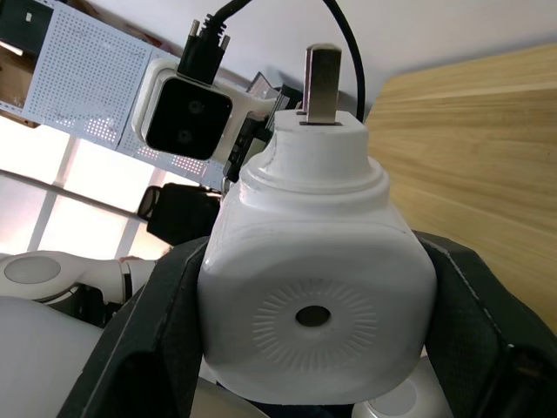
i wonder if the round vent disc is wider than 4.5 centimetres
1: No
2: Yes

1

I'd like the distance from the camera to the round vent disc.
1: 4.4 centimetres
2: 8.1 centimetres
3: 2.4 centimetres
4: 15.0 centimetres

2

